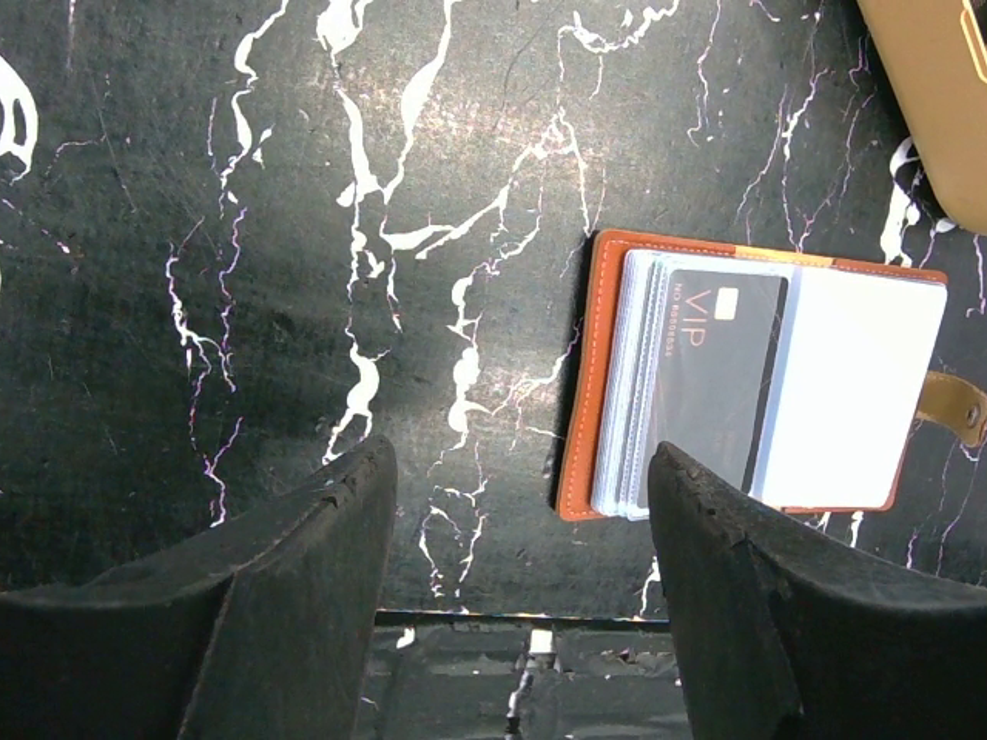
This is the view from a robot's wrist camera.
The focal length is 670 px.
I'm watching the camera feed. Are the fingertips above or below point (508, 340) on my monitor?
below
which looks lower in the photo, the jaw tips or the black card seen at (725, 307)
the jaw tips
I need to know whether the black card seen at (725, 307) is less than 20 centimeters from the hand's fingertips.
yes
